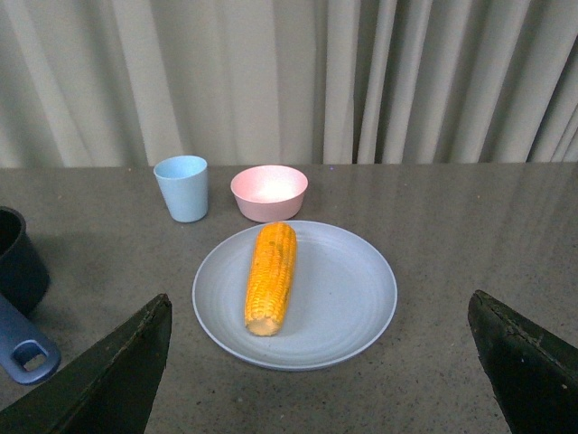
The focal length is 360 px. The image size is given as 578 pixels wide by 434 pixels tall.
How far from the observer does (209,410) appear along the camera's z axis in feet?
1.02

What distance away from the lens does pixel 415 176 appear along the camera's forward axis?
2.206ft

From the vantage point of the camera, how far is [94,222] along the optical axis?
0.55 metres

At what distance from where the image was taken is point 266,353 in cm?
35.2

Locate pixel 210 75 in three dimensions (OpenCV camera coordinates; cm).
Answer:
(-14.0, -26.0, 63.9)

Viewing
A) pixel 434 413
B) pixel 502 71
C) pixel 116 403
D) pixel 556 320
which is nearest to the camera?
pixel 116 403

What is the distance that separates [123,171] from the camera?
701 millimetres

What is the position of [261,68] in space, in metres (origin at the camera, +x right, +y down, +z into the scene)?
(-0.047, -0.257, 0.602)

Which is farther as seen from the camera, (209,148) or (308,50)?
(209,148)

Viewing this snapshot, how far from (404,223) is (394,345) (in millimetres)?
228

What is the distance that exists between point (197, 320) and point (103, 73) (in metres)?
0.50

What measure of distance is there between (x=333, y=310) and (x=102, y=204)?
43.1 centimetres

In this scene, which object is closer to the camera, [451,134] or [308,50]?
[308,50]

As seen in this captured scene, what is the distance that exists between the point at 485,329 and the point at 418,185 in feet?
1.92

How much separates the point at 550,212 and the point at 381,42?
1.258 ft

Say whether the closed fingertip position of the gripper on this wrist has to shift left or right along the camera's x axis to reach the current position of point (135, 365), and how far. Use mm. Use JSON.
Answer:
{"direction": "left", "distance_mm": 42}

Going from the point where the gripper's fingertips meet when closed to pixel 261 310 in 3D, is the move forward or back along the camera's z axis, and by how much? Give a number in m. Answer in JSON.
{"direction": "forward", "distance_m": 0.250}

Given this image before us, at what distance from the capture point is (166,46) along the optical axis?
0.60 metres

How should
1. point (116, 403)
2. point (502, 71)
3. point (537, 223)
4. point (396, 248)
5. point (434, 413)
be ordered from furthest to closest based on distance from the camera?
point (502, 71) → point (537, 223) → point (396, 248) → point (434, 413) → point (116, 403)

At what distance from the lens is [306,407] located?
312 mm

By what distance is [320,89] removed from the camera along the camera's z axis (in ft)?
2.15

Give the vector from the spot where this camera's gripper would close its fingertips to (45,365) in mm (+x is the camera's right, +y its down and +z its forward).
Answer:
(-177, 78, 148)

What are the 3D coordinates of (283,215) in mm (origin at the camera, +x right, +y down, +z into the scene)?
(-9, -8, 542)

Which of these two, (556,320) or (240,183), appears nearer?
(556,320)

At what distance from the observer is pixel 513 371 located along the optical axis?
82 mm

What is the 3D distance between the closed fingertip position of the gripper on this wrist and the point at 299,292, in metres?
0.32

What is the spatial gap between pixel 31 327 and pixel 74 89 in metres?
0.51
